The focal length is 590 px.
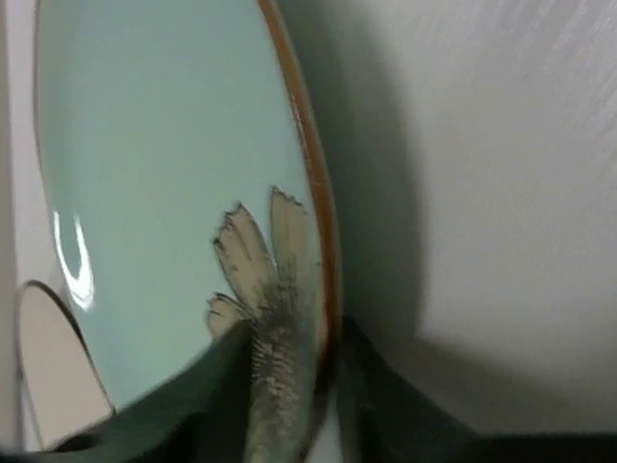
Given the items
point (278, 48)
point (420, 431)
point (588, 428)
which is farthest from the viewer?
point (278, 48)

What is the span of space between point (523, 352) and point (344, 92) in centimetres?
7.4

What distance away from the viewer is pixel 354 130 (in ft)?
0.48

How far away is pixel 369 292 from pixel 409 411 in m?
0.07

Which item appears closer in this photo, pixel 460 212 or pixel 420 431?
pixel 420 431

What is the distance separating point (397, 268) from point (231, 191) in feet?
0.20

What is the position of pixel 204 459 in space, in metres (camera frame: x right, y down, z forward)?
(-0.014, 0.032, 0.080)

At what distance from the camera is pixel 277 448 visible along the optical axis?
16.5 centimetres

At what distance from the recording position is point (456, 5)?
117mm

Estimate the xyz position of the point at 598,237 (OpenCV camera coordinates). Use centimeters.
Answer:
(5.1, 0.1, 10.1)

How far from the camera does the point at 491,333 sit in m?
0.12

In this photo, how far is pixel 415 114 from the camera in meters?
0.13

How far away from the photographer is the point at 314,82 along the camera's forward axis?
154mm

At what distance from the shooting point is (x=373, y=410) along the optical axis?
0.279 ft

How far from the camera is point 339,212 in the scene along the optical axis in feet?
0.51

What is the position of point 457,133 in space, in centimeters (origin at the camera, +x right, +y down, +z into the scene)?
(3.1, -2.0, 12.1)

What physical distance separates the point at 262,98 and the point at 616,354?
0.10 metres

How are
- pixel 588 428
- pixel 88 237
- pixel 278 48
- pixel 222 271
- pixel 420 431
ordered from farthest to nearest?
pixel 88 237 → pixel 222 271 → pixel 278 48 → pixel 588 428 → pixel 420 431

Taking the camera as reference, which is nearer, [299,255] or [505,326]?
[505,326]

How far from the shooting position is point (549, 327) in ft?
0.36

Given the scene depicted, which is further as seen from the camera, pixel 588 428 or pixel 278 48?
pixel 278 48

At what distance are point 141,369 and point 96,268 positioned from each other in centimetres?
5.9

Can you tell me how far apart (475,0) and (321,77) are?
48 millimetres
